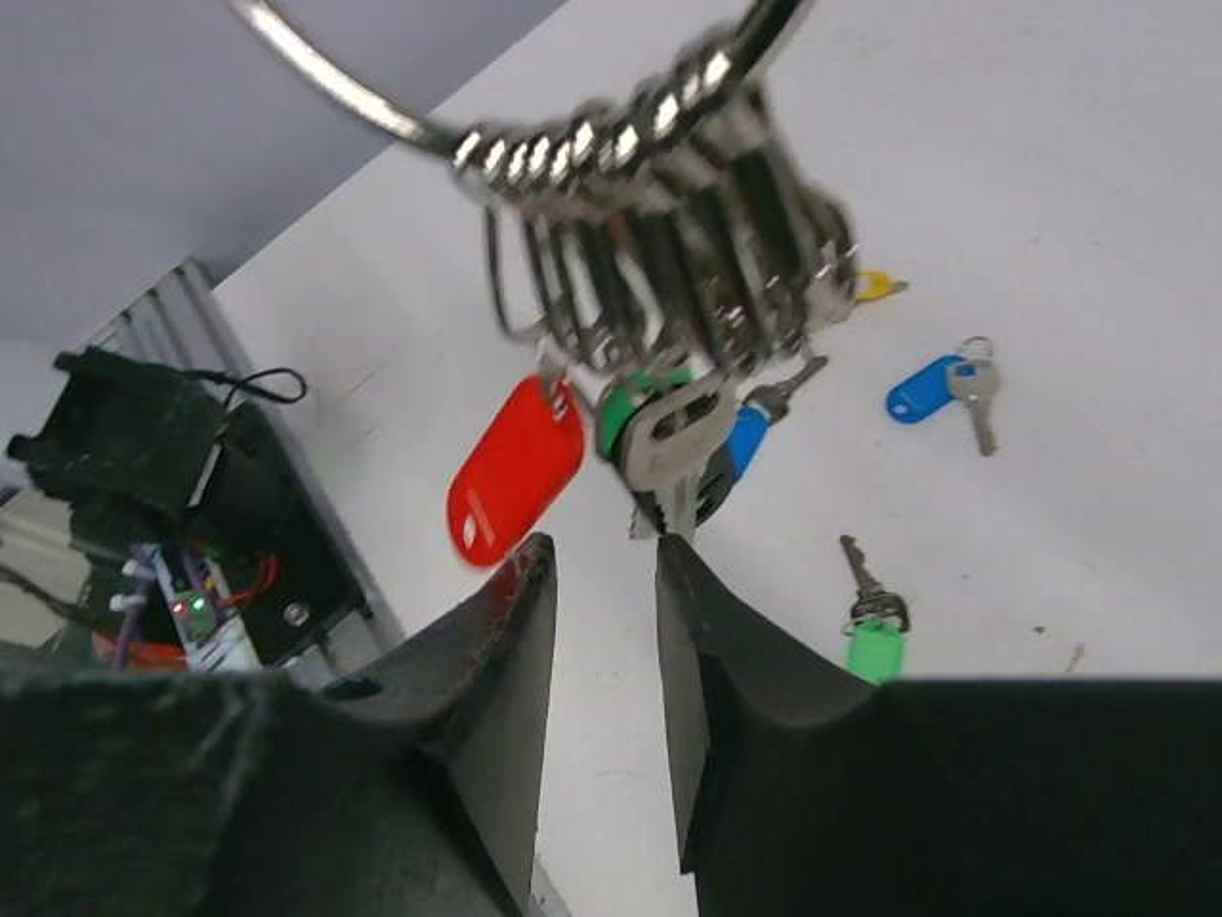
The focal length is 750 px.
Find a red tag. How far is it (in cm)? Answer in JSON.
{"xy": [527, 457], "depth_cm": 13.4}
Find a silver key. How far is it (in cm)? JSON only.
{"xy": [974, 381], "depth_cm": 36.6}
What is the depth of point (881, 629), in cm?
32.8
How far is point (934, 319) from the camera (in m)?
0.392
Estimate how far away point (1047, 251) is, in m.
0.389
